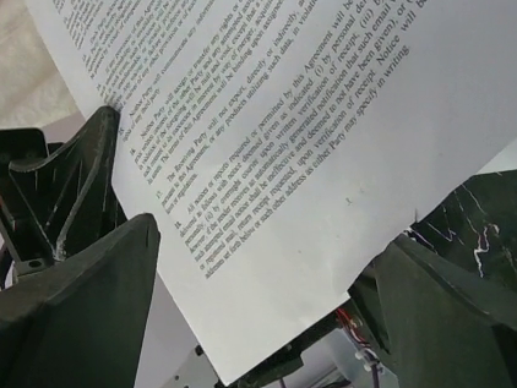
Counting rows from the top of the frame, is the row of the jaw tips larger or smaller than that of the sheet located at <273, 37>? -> larger
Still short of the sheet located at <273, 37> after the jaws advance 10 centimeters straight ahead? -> no
